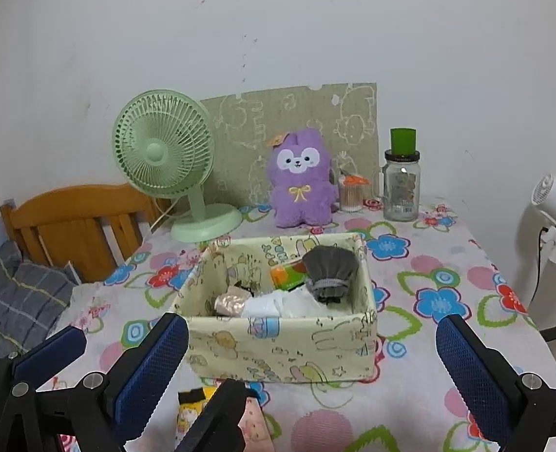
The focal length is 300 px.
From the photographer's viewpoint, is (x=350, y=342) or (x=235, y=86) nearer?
(x=350, y=342)

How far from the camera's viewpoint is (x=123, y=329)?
0.399m

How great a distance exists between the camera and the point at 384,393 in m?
0.258

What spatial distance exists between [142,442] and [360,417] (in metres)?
0.229

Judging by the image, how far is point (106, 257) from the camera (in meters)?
0.927

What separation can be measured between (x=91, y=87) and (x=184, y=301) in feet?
2.554

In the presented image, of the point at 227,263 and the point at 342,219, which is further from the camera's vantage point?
the point at 342,219

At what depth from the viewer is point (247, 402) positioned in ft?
0.859

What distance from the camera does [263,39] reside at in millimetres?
603

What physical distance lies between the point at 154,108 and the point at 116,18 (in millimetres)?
451

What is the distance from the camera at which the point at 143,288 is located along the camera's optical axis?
0.491 metres

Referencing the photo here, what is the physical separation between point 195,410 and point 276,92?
64.5cm

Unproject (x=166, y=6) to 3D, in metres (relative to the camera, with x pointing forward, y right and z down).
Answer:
(0.581, -0.305, -0.558)

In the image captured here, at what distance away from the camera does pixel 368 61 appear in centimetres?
58.9

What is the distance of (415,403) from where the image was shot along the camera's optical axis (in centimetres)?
23.7

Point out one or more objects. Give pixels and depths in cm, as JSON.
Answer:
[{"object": "purple plush", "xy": [301, 179], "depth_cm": 61.3}, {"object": "cream cartoon-print fabric box", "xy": [284, 350], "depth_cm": 26.0}, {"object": "grey glove", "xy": [331, 269], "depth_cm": 30.3}, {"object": "pink cloth", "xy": [258, 436], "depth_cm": 22.6}]

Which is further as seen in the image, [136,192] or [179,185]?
[136,192]

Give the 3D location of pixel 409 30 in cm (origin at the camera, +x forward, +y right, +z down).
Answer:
(53.5, 28.7, -45.5)
